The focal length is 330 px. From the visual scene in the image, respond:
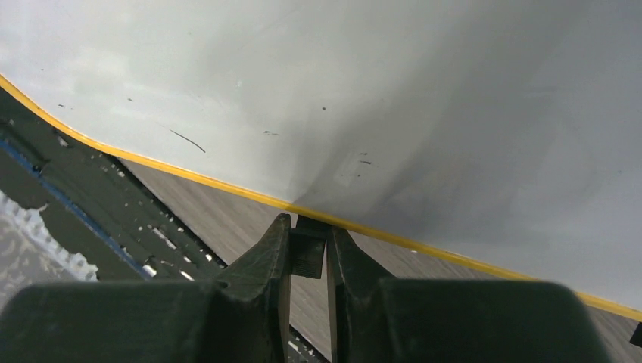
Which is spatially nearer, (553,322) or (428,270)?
(553,322)

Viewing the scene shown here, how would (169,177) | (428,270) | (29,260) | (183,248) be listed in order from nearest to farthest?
(428,270) < (169,177) < (183,248) < (29,260)

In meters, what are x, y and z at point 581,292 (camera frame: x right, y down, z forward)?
(0.028, 0.011, 0.034)

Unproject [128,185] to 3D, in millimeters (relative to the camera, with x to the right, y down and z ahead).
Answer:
(-129, 0, 222)

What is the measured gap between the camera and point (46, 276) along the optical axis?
28.3cm

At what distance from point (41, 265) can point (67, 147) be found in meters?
0.129

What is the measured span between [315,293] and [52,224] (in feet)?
0.708

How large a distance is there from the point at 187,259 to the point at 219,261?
1.02 inches

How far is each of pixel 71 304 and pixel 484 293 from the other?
0.042 meters

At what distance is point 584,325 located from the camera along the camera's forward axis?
0.032 meters

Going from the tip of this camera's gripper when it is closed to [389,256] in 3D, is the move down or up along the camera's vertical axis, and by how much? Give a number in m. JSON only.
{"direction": "down", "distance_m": 0.022}

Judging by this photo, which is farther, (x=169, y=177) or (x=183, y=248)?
(x=183, y=248)

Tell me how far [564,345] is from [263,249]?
84 mm

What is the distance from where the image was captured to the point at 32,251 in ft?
0.907

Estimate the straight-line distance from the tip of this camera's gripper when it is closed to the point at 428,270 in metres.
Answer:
0.078

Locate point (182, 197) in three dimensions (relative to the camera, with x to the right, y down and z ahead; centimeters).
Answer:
(-8.7, 0.7, 21.2)

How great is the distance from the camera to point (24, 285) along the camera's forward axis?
0.978 ft

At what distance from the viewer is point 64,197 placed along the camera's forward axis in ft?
0.789

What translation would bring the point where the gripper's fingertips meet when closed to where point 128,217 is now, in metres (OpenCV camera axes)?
(-0.132, 0.005, 0.083)

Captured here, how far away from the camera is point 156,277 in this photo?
24.8 centimetres

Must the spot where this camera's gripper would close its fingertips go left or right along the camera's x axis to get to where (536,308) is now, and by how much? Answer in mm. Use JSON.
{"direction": "right", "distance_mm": 25}

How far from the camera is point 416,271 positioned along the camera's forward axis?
18.5cm

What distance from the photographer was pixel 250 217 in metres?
0.203

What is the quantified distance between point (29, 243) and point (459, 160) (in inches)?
13.27

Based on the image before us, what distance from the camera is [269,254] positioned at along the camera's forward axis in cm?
10.1

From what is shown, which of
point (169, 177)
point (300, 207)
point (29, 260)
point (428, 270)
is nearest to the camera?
point (300, 207)

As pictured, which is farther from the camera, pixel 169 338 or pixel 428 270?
pixel 428 270
